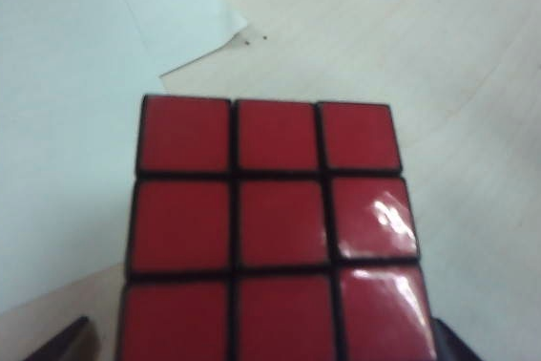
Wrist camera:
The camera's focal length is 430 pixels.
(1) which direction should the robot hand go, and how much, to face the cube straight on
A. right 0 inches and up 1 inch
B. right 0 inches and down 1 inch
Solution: A. right 0 inches and up 1 inch
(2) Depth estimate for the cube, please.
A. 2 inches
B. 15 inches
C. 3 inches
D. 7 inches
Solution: C. 3 inches
